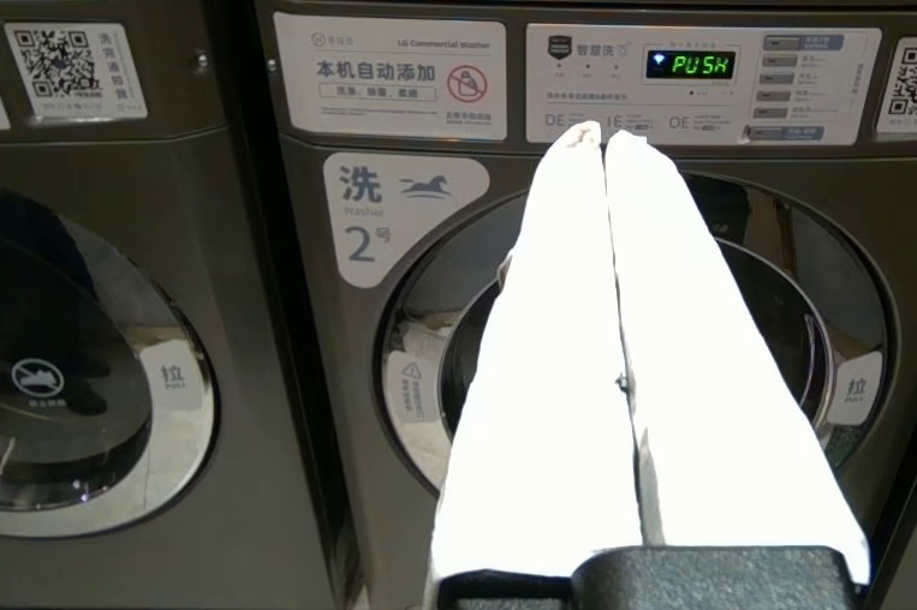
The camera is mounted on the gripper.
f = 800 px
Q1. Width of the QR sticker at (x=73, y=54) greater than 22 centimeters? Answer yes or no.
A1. no

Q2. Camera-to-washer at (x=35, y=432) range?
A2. 91.6 centimeters

